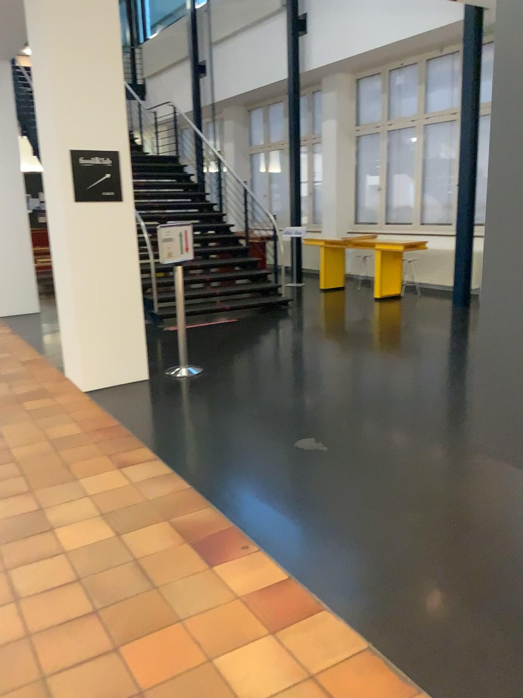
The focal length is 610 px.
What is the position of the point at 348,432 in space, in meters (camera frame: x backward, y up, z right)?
(-4.11, -0.56, 0.59)

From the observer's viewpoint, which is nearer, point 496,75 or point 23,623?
point 496,75

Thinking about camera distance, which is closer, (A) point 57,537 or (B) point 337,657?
(B) point 337,657

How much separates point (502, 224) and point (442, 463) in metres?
2.44

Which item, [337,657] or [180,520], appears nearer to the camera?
[337,657]

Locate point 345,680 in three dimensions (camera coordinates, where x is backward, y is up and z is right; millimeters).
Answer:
(-1974, -1078, 274)

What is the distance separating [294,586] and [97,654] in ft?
2.60

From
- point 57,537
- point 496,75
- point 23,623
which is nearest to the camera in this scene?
point 496,75

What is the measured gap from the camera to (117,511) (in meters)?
3.12

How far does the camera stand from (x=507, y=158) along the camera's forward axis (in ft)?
4.53

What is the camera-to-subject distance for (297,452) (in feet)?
12.5

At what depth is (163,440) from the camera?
411 centimetres

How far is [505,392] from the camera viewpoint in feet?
4.86

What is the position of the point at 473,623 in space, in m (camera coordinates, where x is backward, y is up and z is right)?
(-2.22, -1.01, 0.78)

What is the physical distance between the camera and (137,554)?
8.93ft

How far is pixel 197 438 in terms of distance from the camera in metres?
4.13

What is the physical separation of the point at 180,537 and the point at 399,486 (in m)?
1.23

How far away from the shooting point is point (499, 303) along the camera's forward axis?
56.9 inches

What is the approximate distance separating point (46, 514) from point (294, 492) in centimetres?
130

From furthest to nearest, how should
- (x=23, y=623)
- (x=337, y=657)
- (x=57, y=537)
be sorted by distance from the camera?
(x=57, y=537) → (x=23, y=623) → (x=337, y=657)

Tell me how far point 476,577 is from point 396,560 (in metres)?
0.33

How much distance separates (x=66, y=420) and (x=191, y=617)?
2.52 m

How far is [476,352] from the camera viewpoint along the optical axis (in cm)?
152
